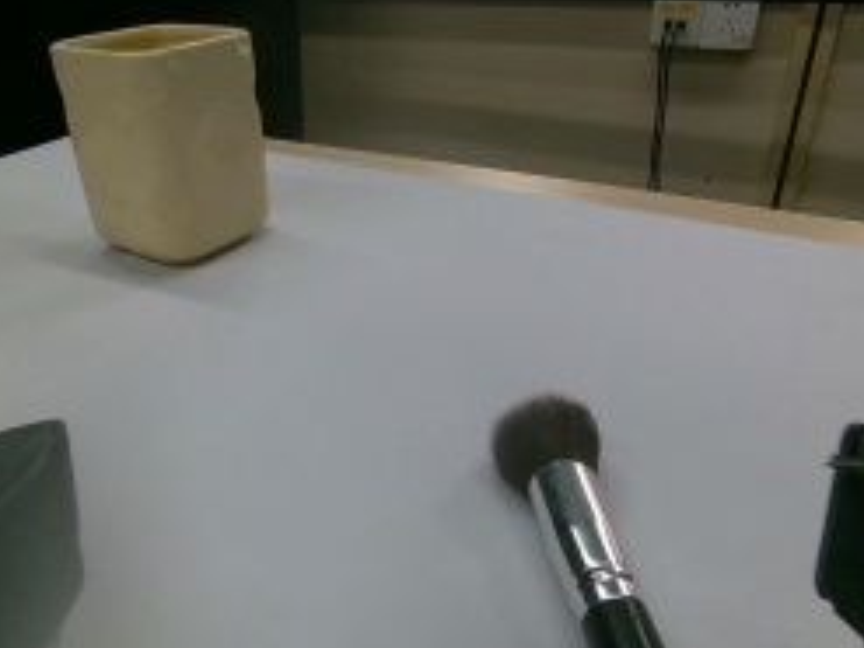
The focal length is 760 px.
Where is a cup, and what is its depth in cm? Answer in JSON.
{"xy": [152, 78], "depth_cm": 35.5}
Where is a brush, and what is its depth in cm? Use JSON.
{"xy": [543, 436], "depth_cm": 23.3}
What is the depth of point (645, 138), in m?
1.43
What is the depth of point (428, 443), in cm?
26.7
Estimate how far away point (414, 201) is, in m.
0.48
